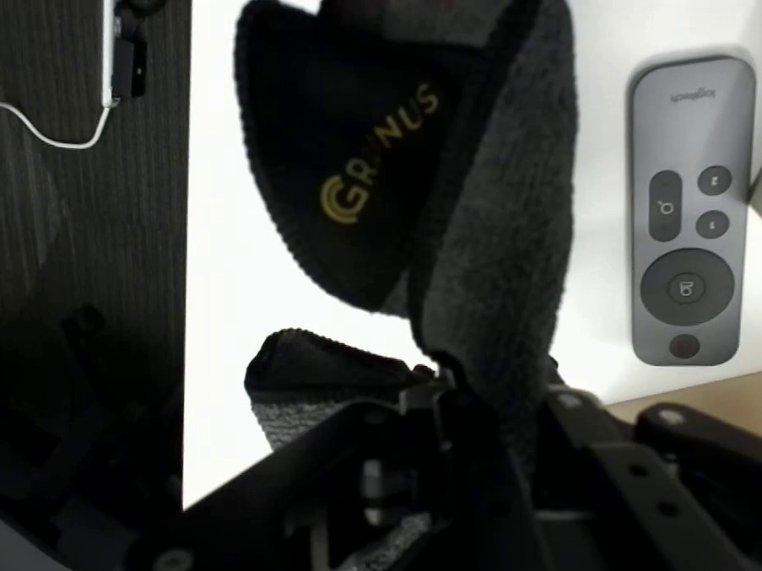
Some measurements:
The longest measurement of the grey Logitech remote is around 14 cm.
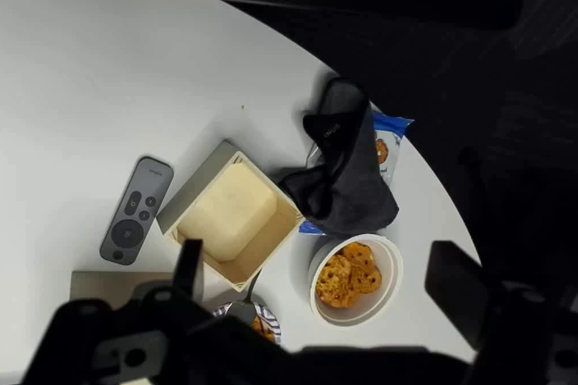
The longest measurement of the remote is around 14 cm.
